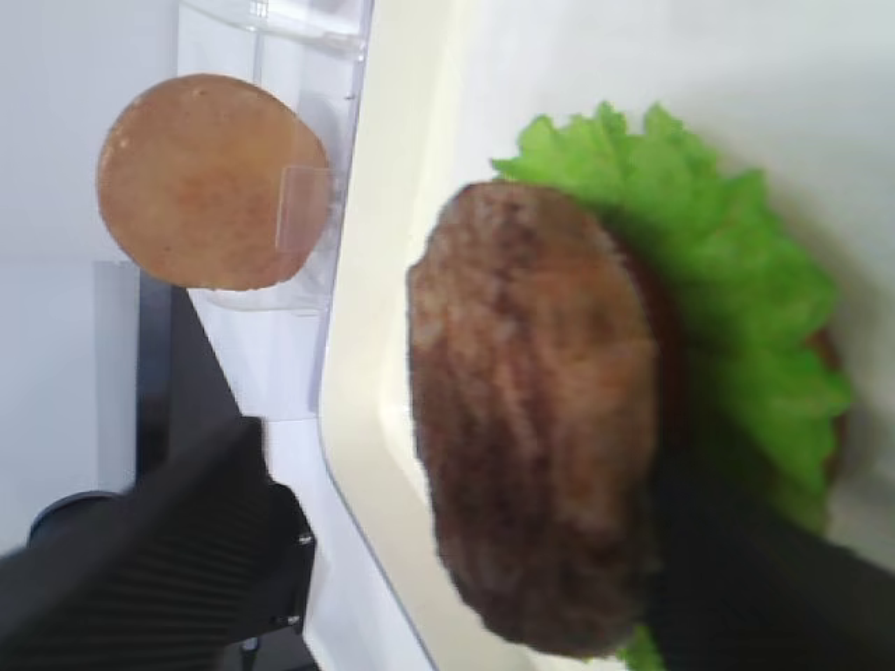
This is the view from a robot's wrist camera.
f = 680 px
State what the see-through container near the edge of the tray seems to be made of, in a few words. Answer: Clear plastic
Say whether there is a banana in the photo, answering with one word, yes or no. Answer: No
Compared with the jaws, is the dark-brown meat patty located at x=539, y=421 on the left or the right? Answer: Right.
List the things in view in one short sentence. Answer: A dark-brown patty, green lettuce, a round tan slice, a clear container, a white tray and black gripper fingers are in view.
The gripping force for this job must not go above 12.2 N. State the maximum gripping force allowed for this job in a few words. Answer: 12.2 N
